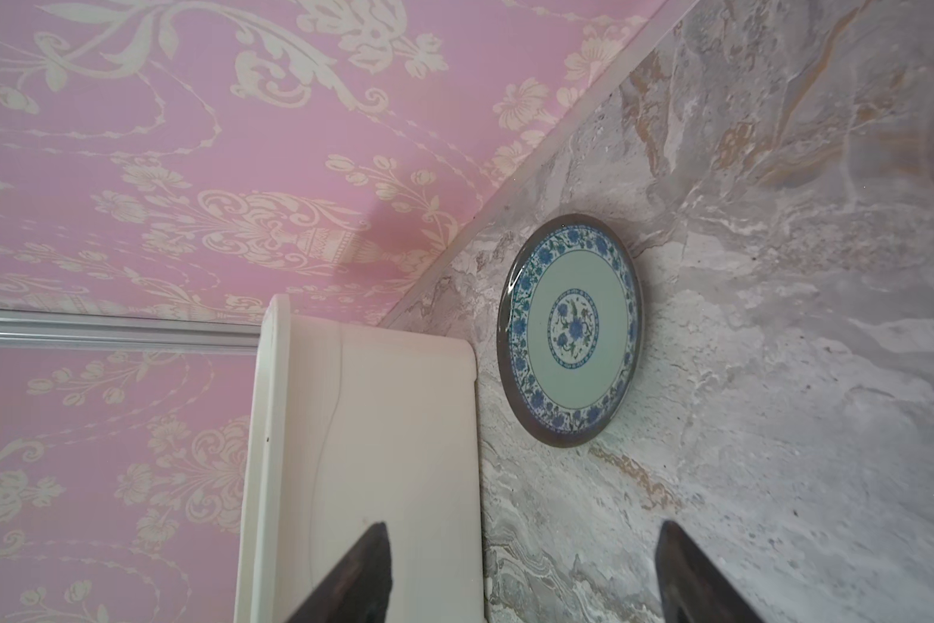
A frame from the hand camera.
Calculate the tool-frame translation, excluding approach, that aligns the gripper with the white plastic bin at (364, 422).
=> 4.9 in to the left, then 4.9 in down
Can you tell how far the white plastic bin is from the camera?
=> about 12.6 in
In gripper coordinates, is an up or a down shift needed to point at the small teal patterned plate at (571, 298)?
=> down
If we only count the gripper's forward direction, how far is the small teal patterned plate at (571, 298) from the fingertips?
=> about 8.3 in
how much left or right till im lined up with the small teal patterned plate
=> 1.5 in to the right
